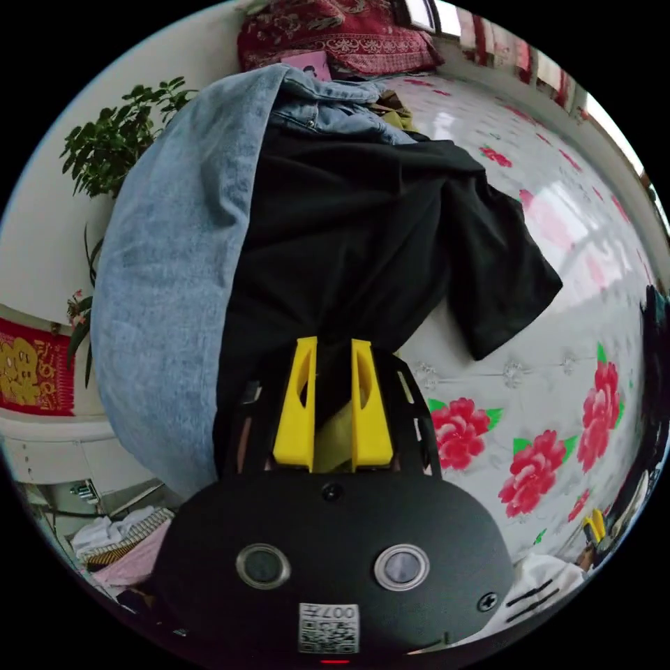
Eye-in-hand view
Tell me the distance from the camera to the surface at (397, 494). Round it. Around 4 centimetres.
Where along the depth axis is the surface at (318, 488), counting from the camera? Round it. Around 5 centimetres.
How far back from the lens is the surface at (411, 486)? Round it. Around 5 centimetres.
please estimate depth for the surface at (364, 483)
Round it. Around 5 centimetres.
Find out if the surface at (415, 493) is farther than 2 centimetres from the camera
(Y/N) Y.
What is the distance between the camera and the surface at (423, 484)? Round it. Around 5 centimetres.
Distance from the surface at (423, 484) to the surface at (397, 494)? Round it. Around 1 centimetre.
